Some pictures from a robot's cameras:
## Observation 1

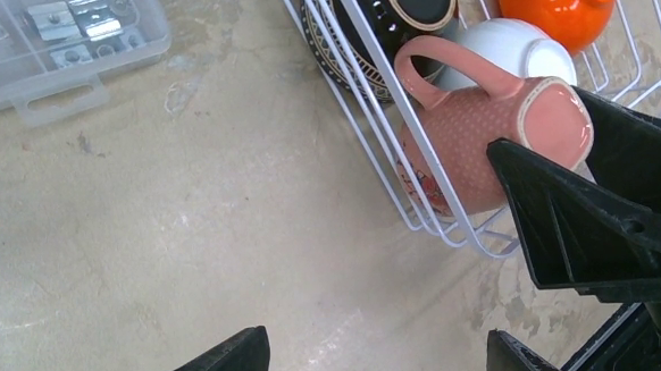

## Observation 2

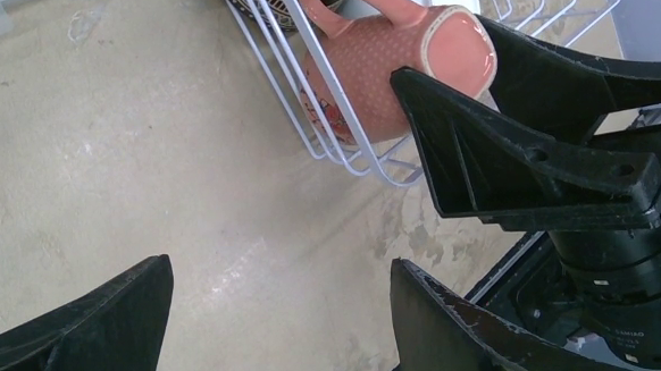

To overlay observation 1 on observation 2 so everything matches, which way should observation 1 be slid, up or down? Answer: up
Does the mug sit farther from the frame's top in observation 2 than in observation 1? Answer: no
